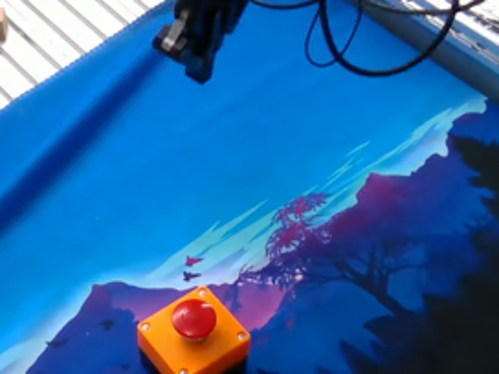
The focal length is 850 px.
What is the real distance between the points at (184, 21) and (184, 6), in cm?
1.1
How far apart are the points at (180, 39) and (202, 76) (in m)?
0.086
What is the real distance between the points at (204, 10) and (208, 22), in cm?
2.0
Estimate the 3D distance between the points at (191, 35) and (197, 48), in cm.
1.7
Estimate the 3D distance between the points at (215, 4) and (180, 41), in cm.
4.0
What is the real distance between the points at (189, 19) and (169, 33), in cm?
2.1
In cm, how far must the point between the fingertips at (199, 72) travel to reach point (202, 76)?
1.4
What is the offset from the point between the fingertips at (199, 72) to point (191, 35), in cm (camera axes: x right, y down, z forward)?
-0.6, -2.3, -4.6
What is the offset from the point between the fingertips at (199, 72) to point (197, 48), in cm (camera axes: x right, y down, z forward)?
-0.1, -0.9, -5.6
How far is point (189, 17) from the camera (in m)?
0.674
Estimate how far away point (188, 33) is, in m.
0.732
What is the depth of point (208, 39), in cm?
71.9
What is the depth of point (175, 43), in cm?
68.3
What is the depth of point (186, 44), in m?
0.691
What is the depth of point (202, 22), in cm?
69.5
